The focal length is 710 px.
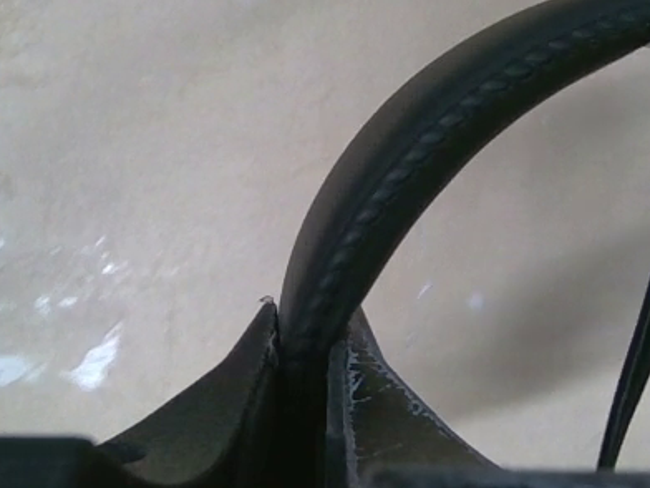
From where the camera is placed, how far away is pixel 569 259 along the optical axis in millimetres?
292

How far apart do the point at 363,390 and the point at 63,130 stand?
0.776ft

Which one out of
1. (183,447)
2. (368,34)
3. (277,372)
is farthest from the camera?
(368,34)

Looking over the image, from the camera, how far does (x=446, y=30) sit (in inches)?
11.44

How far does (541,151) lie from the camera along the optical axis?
29.1 centimetres

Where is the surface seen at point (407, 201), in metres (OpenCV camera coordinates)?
(0.013, -0.007, 0.109)

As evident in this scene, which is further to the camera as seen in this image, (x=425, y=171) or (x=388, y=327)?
(x=388, y=327)

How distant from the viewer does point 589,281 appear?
0.292m

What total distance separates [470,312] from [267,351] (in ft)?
0.632

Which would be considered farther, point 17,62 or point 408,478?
point 17,62

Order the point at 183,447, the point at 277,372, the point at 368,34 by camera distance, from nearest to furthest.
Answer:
the point at 183,447
the point at 277,372
the point at 368,34

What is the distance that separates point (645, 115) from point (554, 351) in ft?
0.347

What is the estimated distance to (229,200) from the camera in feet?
0.963

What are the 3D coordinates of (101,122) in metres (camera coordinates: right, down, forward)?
(-0.091, -0.050, 0.294)

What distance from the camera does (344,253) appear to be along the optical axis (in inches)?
4.36

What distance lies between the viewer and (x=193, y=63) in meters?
0.292

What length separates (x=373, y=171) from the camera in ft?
0.361

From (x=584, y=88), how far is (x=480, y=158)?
53 millimetres

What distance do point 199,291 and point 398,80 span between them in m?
0.119

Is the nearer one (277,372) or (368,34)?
(277,372)

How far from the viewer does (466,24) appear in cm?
29.1

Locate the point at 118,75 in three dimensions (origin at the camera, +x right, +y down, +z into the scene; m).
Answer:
(-0.085, -0.069, 0.293)

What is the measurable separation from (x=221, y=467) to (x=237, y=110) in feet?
0.781
